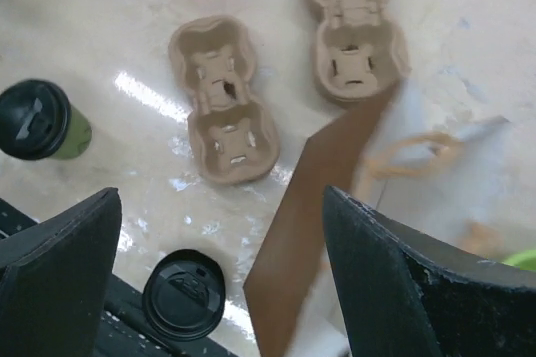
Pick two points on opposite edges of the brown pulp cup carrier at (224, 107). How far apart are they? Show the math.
True size ≈ 21.4 cm
Edge pixels: (200, 19), (245, 180)
Size in pixels = √((245 − 200)² + (180 − 19)²) = 167 px
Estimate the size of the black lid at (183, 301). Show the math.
True size ≈ 9.8 cm
Edge pixels: (183, 250), (183, 340)
Size in pixels = 340 − 250 = 90 px
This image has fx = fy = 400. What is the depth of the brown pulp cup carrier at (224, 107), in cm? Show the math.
Depth = focal length × true size ÷ size in pixels = 400 × 21.4 ÷ 167 = 51.3 cm
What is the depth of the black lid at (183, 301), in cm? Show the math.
Depth = focal length × true size ÷ size in pixels = 400 × 9.8 ÷ 90 = 43.6 cm
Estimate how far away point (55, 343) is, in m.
0.09
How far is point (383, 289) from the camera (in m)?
0.09
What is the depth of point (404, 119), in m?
0.25
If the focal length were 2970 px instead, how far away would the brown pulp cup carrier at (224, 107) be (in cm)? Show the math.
Depth = focal length × true size ÷ size in pixels = 2970 × 21.4 ÷ 167 = 380.6 cm
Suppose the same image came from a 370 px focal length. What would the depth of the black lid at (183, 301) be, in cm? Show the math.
Depth = focal length × true size ÷ size in pixels = 370 × 9.8 ÷ 90 = 40.3 cm
